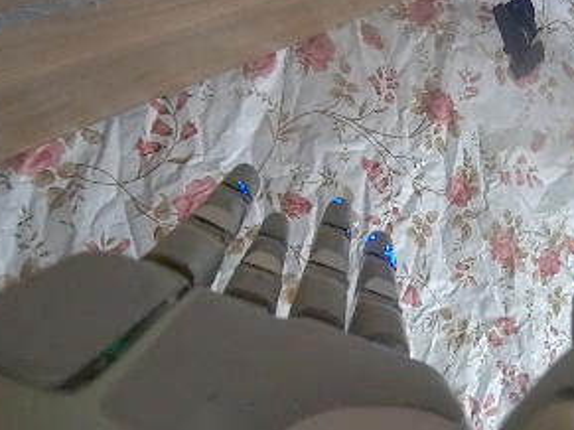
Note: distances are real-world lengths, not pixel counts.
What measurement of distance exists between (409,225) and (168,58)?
381mm

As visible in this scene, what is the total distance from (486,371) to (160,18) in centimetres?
61.7

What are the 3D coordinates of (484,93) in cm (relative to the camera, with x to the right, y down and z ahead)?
(32.8, -18.5, 68.5)

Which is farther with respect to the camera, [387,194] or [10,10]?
[387,194]

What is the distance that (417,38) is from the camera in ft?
2.228

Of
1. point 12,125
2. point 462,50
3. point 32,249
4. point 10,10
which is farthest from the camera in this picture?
point 462,50

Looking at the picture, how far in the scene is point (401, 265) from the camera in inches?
24.99

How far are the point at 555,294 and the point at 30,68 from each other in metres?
0.757

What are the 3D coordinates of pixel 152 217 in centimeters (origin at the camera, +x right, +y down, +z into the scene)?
(-15.4, 0.4, 56.5)

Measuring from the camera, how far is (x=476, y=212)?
662 millimetres

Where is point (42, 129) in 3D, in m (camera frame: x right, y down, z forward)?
(-0.238, -0.079, 0.490)

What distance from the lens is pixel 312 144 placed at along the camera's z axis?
2.042 ft

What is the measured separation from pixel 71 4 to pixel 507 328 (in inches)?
26.27

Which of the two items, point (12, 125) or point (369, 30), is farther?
point (369, 30)

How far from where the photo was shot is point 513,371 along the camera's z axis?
65.3 cm

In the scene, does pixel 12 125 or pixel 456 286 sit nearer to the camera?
pixel 12 125

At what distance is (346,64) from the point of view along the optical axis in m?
0.645

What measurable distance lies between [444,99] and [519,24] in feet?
1.049

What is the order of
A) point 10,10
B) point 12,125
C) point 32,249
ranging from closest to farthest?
point 10,10 → point 12,125 → point 32,249

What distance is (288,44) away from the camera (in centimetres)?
62.0

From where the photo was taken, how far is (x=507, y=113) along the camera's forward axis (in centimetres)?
69.2

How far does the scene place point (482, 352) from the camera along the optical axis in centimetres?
64.9

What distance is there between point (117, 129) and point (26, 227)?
13.8 centimetres
